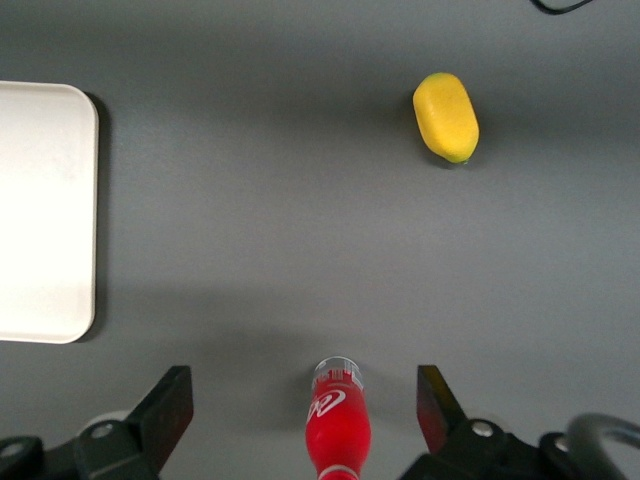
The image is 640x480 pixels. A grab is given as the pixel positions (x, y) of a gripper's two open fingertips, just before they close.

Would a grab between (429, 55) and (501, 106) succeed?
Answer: No

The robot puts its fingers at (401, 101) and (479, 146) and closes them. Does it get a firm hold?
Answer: Yes

